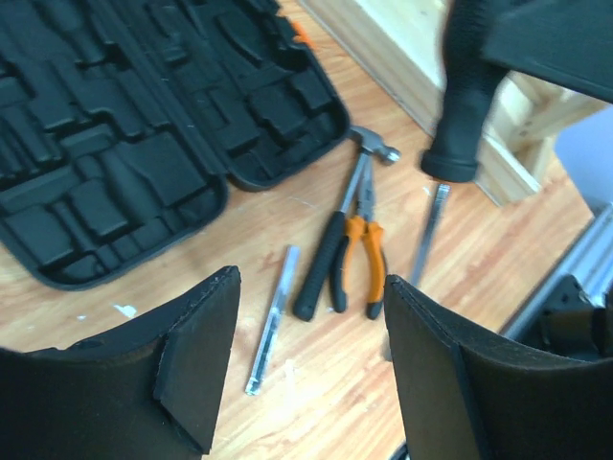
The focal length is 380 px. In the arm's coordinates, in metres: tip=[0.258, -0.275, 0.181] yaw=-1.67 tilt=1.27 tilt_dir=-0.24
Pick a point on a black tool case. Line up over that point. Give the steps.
Black tool case: at (137, 103)
Going straight down, the gripper lands at: (222, 324)
Error right in the image ≈ -0.091 m
Error up in the image ≈ 0.157 m
Image right, in the arm's axes = (cos(yaw), sin(yaw)) = (cos(-1.67), sin(-1.67)) = (-0.099, -0.995)
Image up, in the arm's axes = (-sin(yaw), cos(yaw)) = (0.995, -0.099)
Move = error right × image right + error up × image up = -0.091 × (-0.099, -0.995) + 0.157 × (0.995, -0.099) = (0.165, 0.075) m
New position = tip + move = (0.258, -0.275) + (0.165, 0.075) = (0.423, -0.200) m
Length of the move = √(0.165² + 0.075²) = 0.181 m
Lined up to begin with (within 0.02 m)? 0.181 ≥ 0.02, so no
